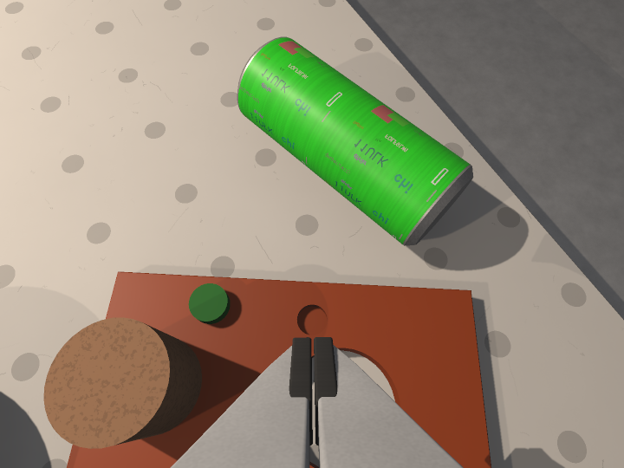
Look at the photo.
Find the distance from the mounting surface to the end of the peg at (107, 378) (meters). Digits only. 0.046
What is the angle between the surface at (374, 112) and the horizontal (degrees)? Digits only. 13
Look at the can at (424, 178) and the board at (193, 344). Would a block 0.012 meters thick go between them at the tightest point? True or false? True
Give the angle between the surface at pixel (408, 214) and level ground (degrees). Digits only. 57
